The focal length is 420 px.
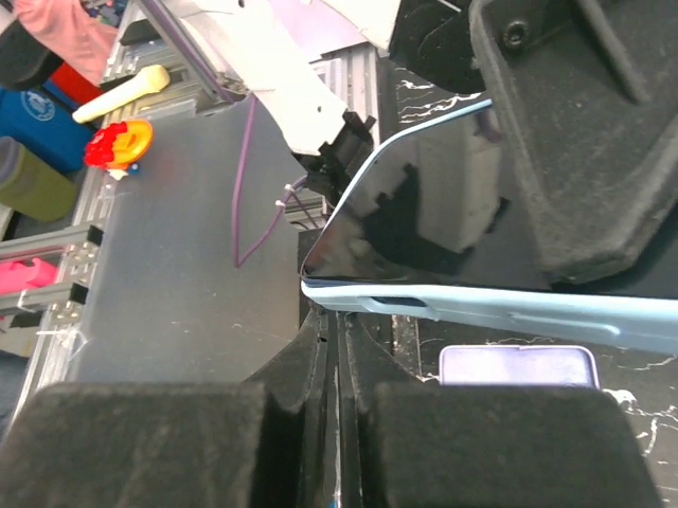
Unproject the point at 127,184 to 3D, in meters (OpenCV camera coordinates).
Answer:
(-0.394, -0.137, 0.767)

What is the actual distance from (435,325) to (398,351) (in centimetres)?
5.3

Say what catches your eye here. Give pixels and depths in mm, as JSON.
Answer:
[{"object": "dark screen", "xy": [445, 228], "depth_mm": 100}]

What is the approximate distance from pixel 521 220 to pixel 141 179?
798 mm

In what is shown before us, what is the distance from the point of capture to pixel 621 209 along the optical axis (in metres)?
0.063

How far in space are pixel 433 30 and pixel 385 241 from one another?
0.157 metres

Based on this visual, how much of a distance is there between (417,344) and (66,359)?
0.545 m

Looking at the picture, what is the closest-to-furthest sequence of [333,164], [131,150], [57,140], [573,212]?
[573,212] < [333,164] < [131,150] < [57,140]

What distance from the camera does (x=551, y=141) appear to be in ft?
0.261

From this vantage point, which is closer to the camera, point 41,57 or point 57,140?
point 41,57

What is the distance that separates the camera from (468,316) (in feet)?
0.288

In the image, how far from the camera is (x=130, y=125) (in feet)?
2.481

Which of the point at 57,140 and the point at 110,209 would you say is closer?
the point at 110,209

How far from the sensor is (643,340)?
0.063 m

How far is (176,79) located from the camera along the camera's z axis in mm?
852

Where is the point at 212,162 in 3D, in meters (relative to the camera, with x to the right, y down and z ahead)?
(-0.220, -0.166, 0.717)

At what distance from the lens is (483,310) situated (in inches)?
3.18

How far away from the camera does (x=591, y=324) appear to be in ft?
0.214
